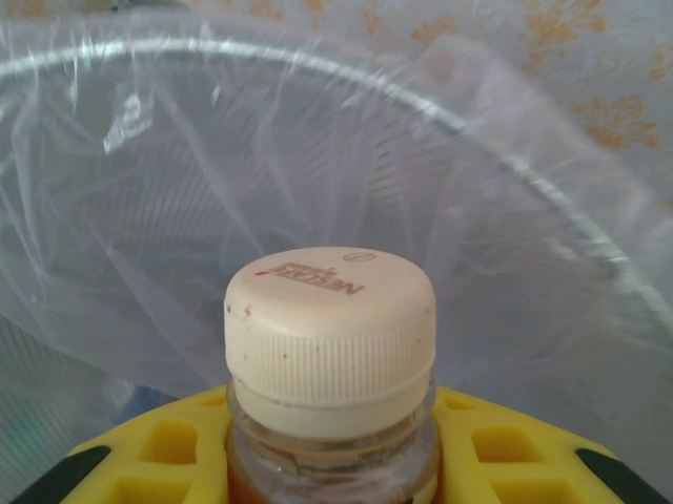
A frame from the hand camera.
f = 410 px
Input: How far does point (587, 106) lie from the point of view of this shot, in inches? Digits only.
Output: 12
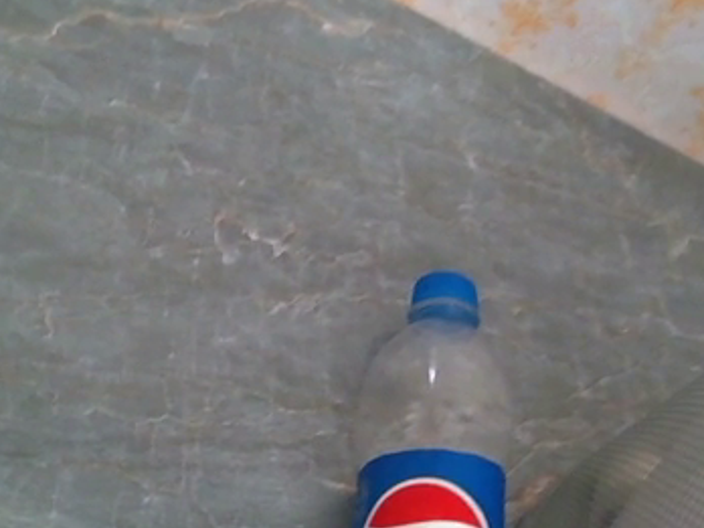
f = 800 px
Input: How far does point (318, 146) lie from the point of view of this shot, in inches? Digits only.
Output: 17
